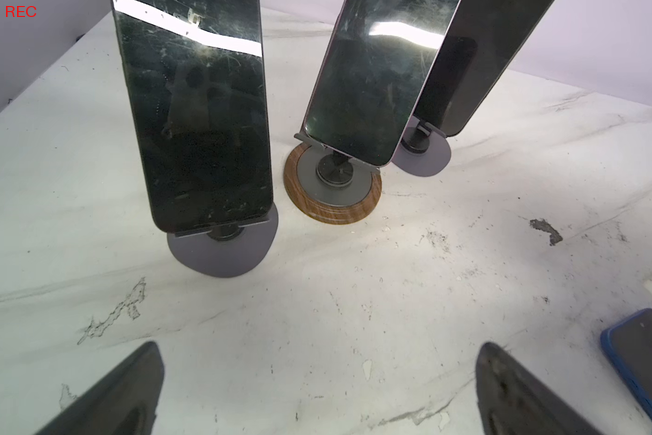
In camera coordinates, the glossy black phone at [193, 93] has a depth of 17.0 cm.
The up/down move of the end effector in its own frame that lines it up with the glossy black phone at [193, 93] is 5.2 cm up.
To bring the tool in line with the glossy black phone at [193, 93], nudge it left.
